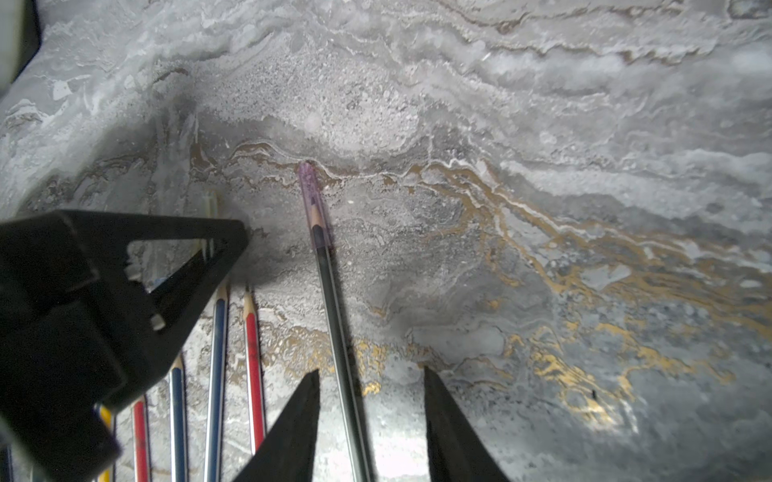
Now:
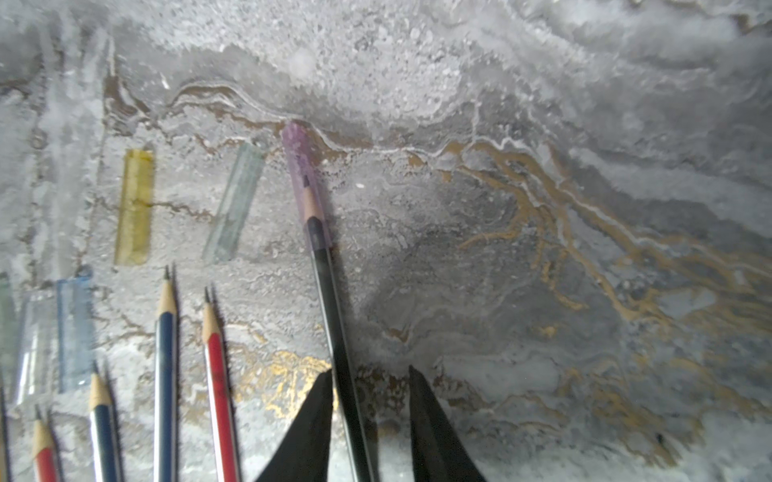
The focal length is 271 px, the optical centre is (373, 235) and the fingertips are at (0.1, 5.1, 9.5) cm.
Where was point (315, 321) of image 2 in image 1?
[320, 303]
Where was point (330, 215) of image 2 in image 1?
[330, 224]
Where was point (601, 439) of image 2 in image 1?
[543, 395]
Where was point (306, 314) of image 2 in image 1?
[314, 298]
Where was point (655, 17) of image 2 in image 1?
[558, 61]
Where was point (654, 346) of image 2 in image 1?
[581, 313]
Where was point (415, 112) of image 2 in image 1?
[387, 147]
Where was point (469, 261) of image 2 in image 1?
[429, 252]
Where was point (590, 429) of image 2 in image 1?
[533, 387]
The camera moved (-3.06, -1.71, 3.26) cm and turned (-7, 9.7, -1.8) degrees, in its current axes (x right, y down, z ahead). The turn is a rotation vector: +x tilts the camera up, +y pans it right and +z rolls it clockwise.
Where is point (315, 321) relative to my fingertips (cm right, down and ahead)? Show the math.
Match in image 1: (320, 303)
Lens distortion: small
Without the rotation = (320, 303) rotated by (7, -9.7, 1.8) degrees = (270, 269)
Disparity in y = 269 - 321 = -52 px
Pixels from centre = 269 - 235 = 34 px
Depth = (focal length * move down - pixels from centre * move ahead) / disparity = (271 * (-1.71) - 34 * 3.26) / (-52) = (-463.41 - 110.84) / (-52) = -574.25 / (-52) = 11.0 cm
Right of the camera ~ -2.4 cm
Down from the camera ~ 3.3 cm
From the fingertips = (right, down, depth) - fingertips = (-2.4, 3.3, 11.0) - (0.1, 5.1, 9.5) = (-2.5, -1.8, 1.5) cm
Between the fingers? no
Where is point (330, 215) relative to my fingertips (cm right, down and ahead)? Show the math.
Match in image 1: (330, 224)
Lens distortion: small
Without the rotation = (330, 224) rotated by (7, -9.7, 1.8) degrees = (281, 187)
Disparity in x = 281 - 330 = -49 px
Pixels from centre = 281 - 373 = -92 px
Depth = (focal length * move right - pixels from centre * move ahead) / disparity = (271 * (-3.06) - (-92) * 3.26) / (-49) = (-829.26 - (-299.92)) / (-49) = -529.34 / (-49) = 10.8 cm
Right of the camera = (x - centre x) * depth / focal length = (330 - 373) * 10.8 / 271 = -1.7 cm
Down from the camera = (y - centre y) * depth / focal length = (215 - 235) * 10.8 / 271 = -0.8 cm
From the fingertips = (right, down, depth) - fingertips = (-1.7, -0.8, 10.8) - (0.1, 5.1, 9.5) = (-1.8, -5.9, 1.3) cm
Between the fingers? no
